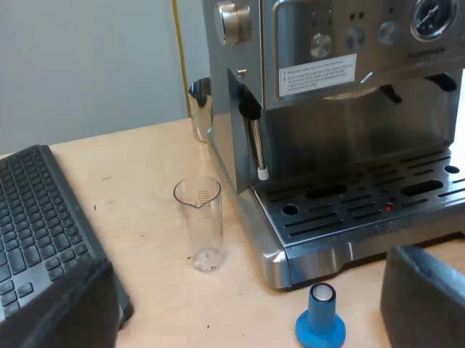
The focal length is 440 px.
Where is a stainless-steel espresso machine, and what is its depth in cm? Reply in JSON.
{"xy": [342, 137], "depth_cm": 56.4}
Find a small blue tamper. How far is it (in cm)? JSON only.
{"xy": [320, 322], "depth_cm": 41.7}
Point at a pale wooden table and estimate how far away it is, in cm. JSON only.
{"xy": [145, 166], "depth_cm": 72.2}
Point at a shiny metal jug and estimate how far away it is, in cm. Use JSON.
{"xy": [200, 108], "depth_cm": 73.2}
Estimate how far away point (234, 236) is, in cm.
58.0
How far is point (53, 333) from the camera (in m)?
0.083
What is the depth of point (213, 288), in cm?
51.5
